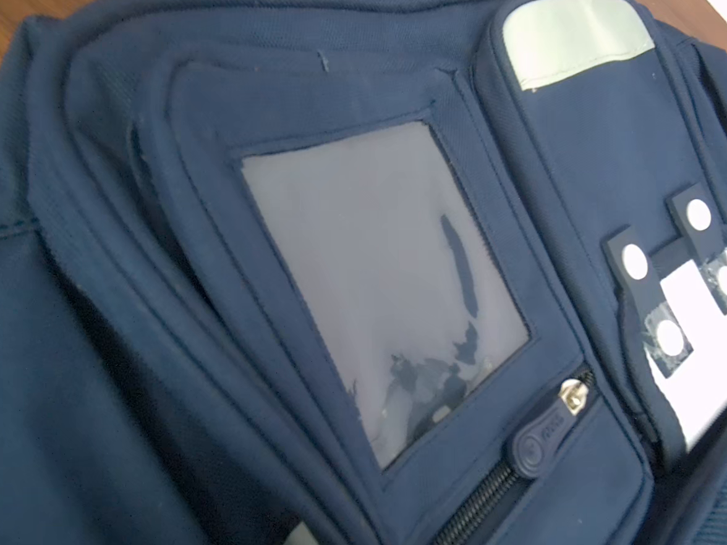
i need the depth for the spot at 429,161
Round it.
about 14cm

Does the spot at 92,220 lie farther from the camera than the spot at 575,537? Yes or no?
no

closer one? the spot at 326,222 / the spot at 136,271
the spot at 136,271

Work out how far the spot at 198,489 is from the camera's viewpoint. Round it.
about 9cm

